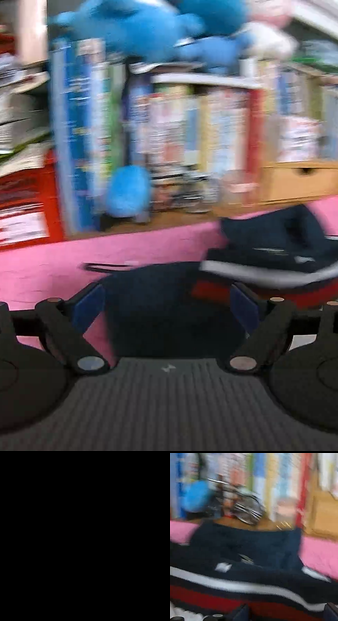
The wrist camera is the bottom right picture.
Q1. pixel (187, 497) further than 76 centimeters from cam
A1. No

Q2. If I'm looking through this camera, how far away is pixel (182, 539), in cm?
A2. 36.6 centimeters

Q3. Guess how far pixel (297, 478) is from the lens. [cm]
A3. 37.3 centimeters

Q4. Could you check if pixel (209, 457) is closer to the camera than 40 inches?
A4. Yes

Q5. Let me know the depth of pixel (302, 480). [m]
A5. 0.365 meters

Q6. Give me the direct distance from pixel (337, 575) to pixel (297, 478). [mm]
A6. 221 millimeters

